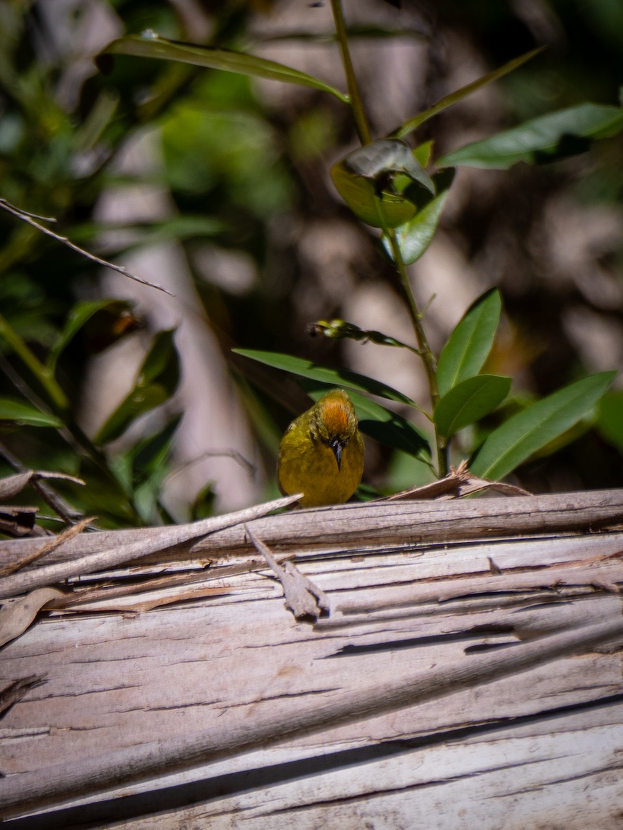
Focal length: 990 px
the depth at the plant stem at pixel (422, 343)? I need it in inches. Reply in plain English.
Around 20.7 inches.

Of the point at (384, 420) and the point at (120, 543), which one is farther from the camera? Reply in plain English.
The point at (384, 420) is further away.

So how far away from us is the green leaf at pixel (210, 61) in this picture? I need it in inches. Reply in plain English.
It's about 20.2 inches away.

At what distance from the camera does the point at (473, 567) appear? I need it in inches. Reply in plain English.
19.0 inches, roughly.

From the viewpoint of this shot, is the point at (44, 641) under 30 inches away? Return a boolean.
true

